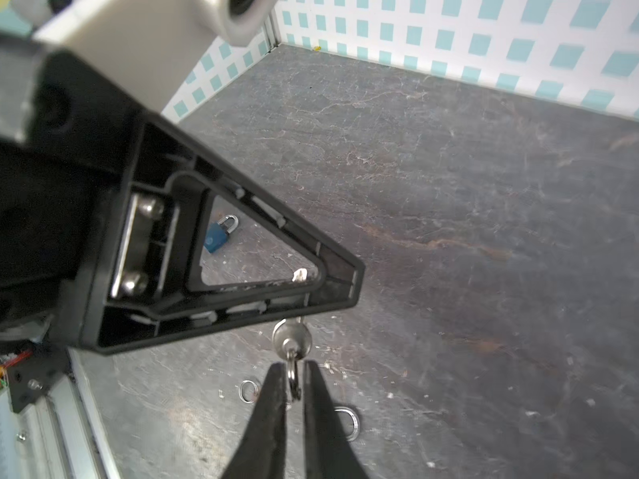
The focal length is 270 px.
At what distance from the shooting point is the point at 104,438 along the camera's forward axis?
27.9 cm

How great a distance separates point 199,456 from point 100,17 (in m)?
0.33

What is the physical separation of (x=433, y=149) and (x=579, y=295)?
23.7cm

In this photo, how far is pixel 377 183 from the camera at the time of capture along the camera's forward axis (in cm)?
40.4

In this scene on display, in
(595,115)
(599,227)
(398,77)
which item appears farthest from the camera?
(398,77)

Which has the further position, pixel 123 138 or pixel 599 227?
pixel 599 227

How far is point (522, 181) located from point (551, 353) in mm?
201

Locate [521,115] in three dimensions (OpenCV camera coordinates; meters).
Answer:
(0.301, -0.176, 0.429)

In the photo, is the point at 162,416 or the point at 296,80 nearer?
the point at 162,416

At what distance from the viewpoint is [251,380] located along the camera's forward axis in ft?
0.95

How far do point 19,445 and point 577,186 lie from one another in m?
0.72

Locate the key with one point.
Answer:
(290, 335)

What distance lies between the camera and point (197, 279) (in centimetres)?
9.9

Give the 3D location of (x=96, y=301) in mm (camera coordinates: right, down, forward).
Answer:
(-63, 16, 70)

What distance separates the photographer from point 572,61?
42.4cm

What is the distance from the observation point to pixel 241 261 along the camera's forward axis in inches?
14.60

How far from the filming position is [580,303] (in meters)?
0.29

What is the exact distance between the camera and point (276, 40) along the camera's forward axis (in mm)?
745
